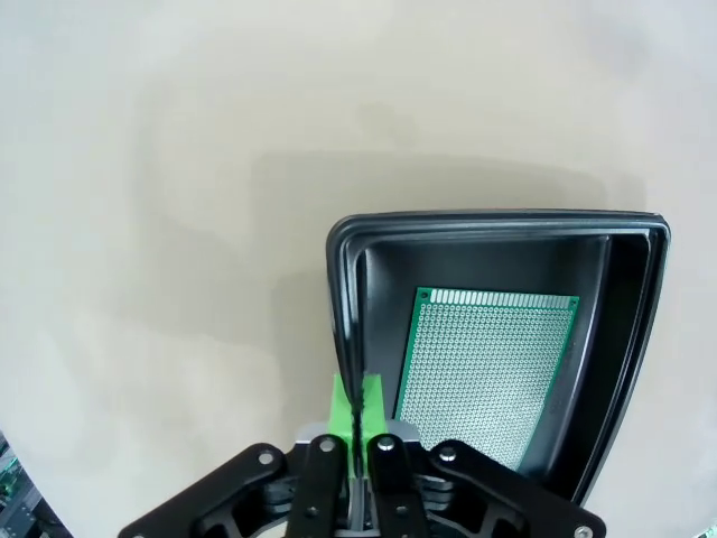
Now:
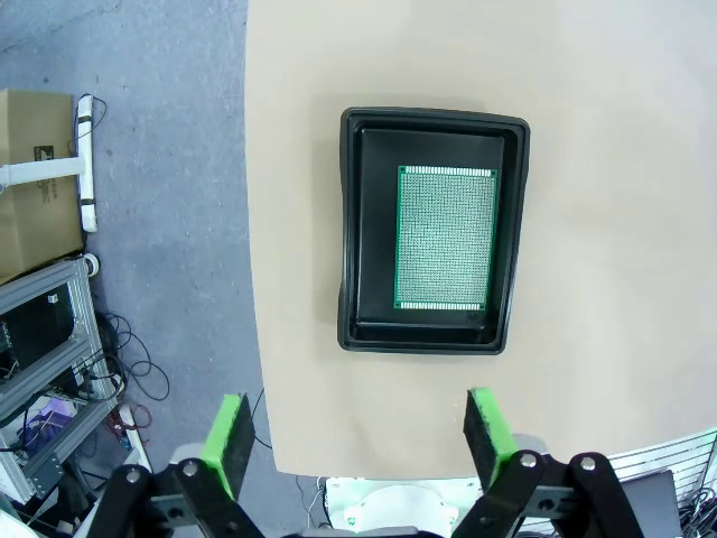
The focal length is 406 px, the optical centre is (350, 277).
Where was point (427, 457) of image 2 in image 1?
out of view
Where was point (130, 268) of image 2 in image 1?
hidden
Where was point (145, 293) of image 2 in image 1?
hidden
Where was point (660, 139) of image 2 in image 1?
hidden
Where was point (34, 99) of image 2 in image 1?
out of view
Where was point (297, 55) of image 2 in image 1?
out of view
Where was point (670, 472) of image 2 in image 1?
out of view
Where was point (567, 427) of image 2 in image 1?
out of view
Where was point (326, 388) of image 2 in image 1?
out of view
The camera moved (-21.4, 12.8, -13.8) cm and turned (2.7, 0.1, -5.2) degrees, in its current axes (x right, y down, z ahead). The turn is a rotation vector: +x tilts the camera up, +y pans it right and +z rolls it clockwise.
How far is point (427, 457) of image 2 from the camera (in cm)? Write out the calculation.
In image 1: out of view, so can't triangulate
Depth: about 38.3 cm
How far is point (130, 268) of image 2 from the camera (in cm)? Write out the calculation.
In image 1: hidden, so can't triangulate
Depth: about 130.1 cm
